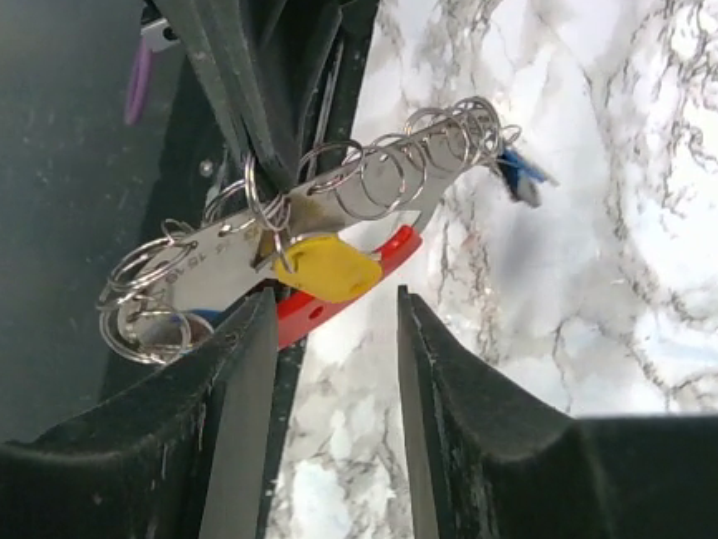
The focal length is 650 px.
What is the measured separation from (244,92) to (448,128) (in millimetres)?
67

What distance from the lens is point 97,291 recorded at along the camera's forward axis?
0.485m

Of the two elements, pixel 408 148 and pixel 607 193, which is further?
pixel 607 193

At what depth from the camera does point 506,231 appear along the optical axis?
0.364 m

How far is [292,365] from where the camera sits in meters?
0.407

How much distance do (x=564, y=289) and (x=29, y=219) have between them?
429mm

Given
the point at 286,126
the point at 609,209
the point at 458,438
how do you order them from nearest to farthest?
the point at 458,438 < the point at 286,126 < the point at 609,209

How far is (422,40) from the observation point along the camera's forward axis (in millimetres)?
412

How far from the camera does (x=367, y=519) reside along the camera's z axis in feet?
1.203

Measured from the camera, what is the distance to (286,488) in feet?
1.284

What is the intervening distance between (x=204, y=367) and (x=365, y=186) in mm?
96

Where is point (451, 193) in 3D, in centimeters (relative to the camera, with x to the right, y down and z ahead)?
(5.5, -4.5, 38.3)

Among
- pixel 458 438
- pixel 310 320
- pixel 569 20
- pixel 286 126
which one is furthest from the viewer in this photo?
pixel 569 20

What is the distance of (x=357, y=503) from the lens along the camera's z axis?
371 millimetres

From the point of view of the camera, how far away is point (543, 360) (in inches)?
13.50

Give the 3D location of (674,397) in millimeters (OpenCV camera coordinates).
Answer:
(151, 61, 314)

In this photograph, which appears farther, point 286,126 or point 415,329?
point 286,126

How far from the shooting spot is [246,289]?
18.4cm

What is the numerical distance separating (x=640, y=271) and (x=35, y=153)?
48.4 cm

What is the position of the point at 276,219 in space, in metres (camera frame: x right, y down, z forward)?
(-0.022, -0.014, 0.176)

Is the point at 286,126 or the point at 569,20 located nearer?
the point at 286,126

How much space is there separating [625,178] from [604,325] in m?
0.079

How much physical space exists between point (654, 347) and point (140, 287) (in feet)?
0.833
